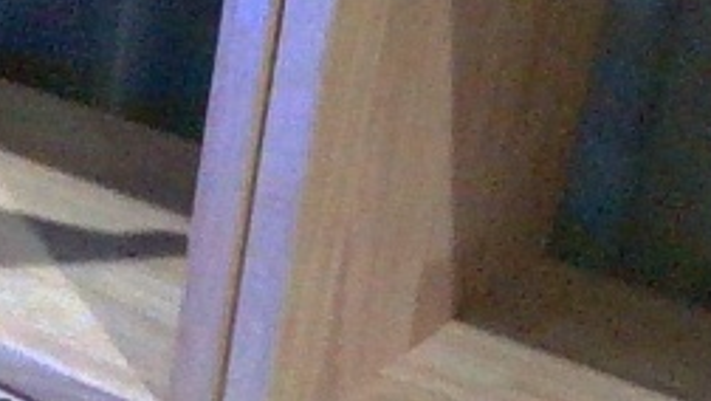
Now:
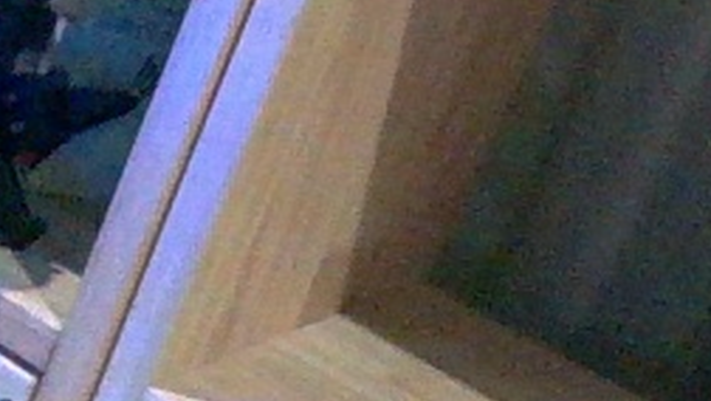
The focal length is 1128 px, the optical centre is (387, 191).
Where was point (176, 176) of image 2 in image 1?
[239, 246]
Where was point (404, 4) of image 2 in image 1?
[443, 7]
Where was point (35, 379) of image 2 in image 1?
out of view
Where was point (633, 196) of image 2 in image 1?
out of view
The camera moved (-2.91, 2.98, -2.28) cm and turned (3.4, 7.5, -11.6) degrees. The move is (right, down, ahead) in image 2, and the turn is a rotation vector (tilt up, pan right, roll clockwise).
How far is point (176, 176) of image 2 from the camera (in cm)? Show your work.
In image 1: (239, 246)
Lens distortion: small
Corrected for the turn = (239, 246) rotated by (-3.4, -7.5, 11.6) degrees = (70, 268)
Disparity in x = 70 - 176 = -106 px
Pixels from centre = 70 - 387 = -317 px
Depth = (focal length * move right - pixels from centre * move ahead) / disparity = (1128 * (-2.91) - (-317) * (-2.28)) / (-106) = (-3282.48 - 722.76) / (-106) = -4005.24 / (-106) = 37.8 cm
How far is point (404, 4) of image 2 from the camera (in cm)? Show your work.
In image 1: (443, 7)
Lens distortion: small
Corrected for the turn = (443, 7) rotated by (-3.4, -7.5, 11.6) degrees = (325, 75)
Disparity in x = 325 - 404 = -79 px
Pixels from centre = 325 - 387 = -62 px
Depth = (focal length * move right - pixels from centre * move ahead) / disparity = (1128 * (-2.91) - (-62) * (-2.28)) / (-79) = (-3282.48 - 141.36) / (-79) = -3423.84 / (-79) = 43.3 cm
